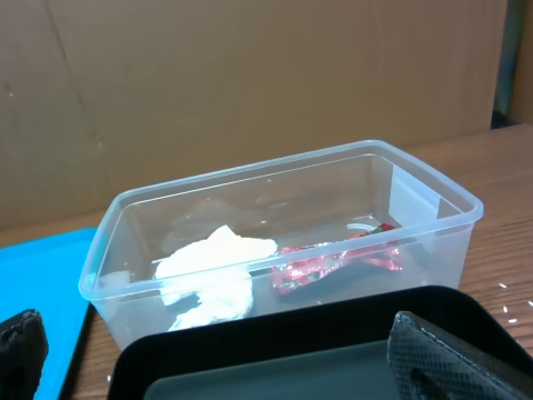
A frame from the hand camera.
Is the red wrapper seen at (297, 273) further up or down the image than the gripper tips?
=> up
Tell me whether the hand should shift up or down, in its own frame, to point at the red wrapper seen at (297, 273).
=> down
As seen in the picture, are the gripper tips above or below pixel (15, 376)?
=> above
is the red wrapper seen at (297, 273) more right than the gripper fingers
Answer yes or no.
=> yes
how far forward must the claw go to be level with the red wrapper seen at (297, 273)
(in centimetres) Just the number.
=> 16.4
